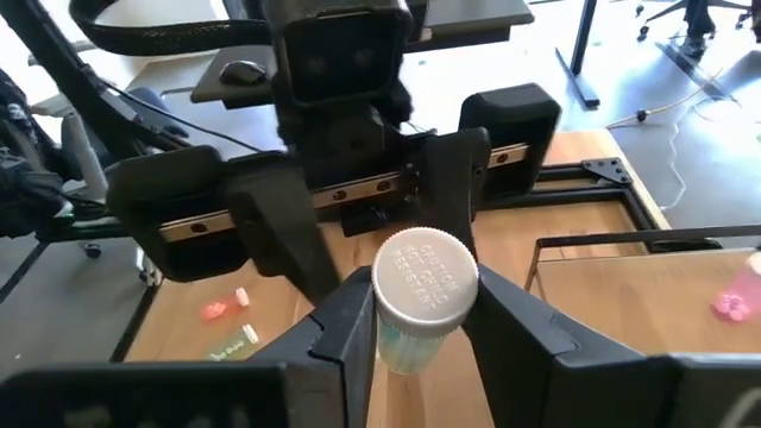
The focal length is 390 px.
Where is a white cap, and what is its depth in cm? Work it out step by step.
Pixel: (423, 265)
Endpoints: (425, 228), (425, 337)
Apparent size = 337 − 228 = 109 px
Actual size ≈ 2.7 cm
Depth = focal length × actual size / apparent size = 390 × 2.7 / 109 = 9.7 cm
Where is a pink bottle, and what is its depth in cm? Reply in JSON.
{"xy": [739, 302], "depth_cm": 31.7}
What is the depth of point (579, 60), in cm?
244.1
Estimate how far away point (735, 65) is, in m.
2.35
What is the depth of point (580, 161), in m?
0.66
